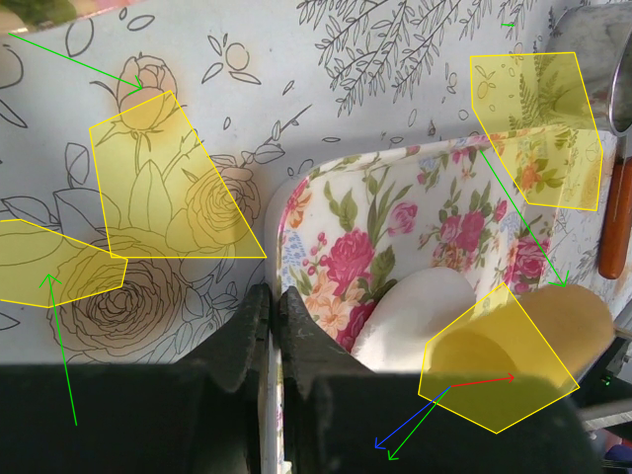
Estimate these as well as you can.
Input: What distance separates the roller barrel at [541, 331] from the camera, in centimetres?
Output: 18.6
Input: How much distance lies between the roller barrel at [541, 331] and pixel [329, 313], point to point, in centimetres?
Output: 9.1
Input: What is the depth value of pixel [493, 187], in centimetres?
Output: 23.6
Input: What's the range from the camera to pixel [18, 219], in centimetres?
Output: 9.4
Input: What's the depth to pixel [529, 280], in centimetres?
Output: 28.5
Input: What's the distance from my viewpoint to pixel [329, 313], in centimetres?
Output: 17.4
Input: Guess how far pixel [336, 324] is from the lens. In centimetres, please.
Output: 17.9
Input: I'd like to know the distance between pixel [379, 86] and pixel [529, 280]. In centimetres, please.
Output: 18.8
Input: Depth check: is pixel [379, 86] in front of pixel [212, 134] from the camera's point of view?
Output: No.
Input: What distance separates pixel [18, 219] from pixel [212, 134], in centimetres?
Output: 5.5
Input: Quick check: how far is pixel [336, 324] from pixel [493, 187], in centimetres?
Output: 12.1
